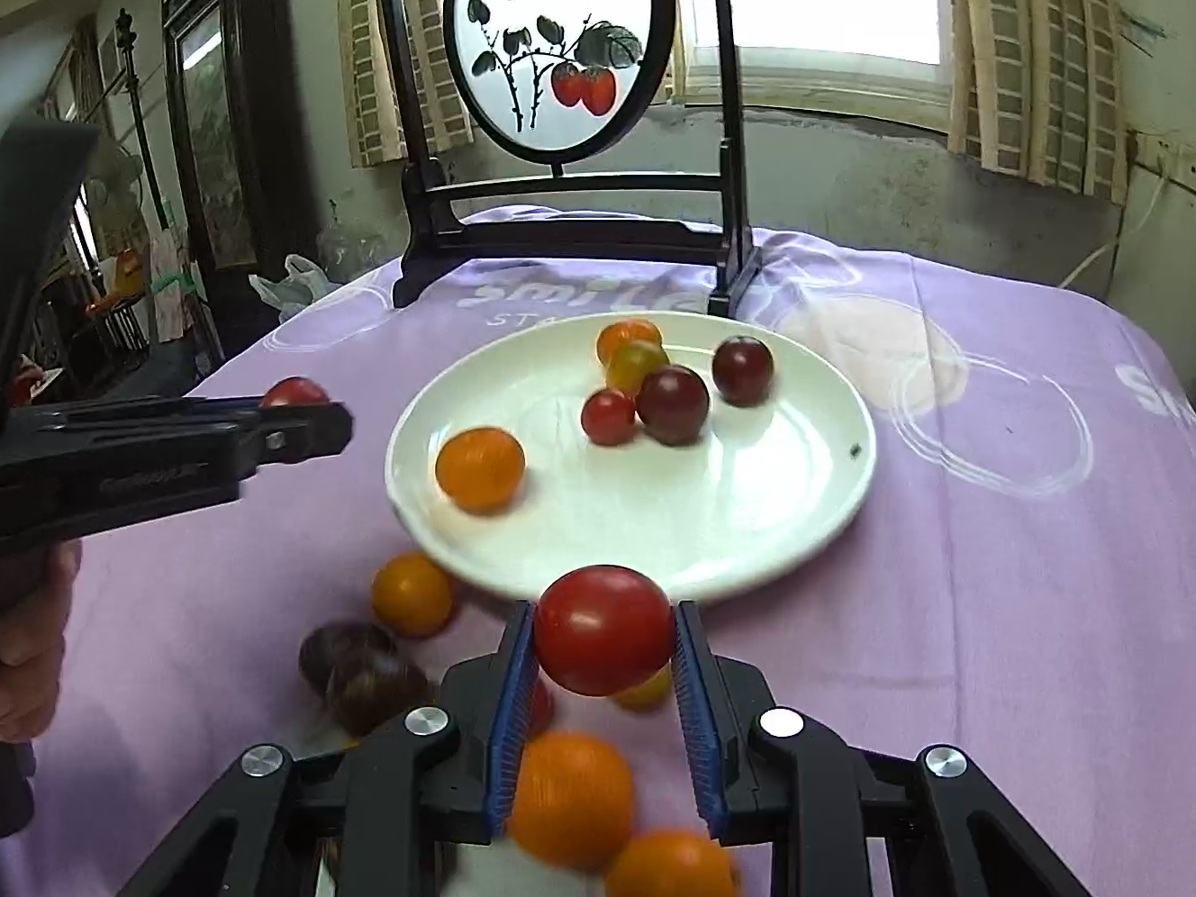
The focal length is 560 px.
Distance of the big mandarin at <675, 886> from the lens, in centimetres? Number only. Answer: 11.9
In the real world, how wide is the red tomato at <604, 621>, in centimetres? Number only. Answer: 2.8
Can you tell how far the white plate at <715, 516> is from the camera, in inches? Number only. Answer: 10.3
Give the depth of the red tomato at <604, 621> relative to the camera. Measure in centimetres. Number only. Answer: 10.5
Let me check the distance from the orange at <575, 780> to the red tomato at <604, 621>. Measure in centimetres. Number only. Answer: 6.9
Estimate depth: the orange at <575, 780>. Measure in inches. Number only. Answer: 5.6
